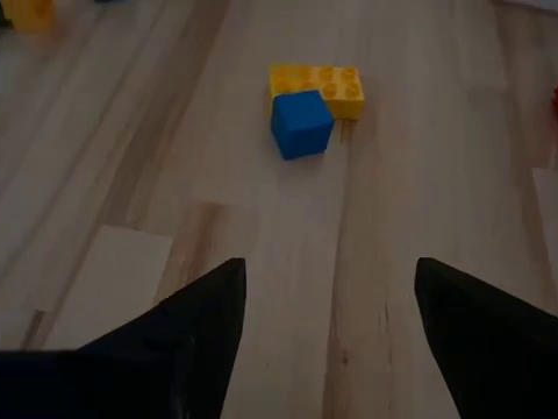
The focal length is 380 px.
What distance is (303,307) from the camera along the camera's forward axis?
0.665 feet

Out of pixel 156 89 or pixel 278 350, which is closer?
pixel 278 350

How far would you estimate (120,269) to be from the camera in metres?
0.20

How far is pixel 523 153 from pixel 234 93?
219 millimetres

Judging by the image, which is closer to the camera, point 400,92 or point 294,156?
point 294,156

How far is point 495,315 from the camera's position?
2.66 inches

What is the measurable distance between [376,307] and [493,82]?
22.9 cm

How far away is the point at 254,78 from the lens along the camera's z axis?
0.924ft

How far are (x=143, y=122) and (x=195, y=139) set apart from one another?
0.04 m

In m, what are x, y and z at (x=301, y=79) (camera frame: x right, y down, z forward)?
(0.016, -0.088, 0.257)

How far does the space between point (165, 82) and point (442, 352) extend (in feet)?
0.83

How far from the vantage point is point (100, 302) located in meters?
0.20

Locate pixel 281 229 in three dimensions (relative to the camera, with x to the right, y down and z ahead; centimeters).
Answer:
(0.2, 1.2, 22.4)

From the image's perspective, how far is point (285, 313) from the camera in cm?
20.0

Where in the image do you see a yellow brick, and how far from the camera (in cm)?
(320, 85), 25.7 cm

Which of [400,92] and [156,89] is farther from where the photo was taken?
[400,92]

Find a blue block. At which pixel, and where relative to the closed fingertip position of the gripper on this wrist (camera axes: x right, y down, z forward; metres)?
(301,122), offset (-0.003, -0.072, 0.118)

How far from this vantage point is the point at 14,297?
0.19 m

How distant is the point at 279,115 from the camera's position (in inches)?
9.20
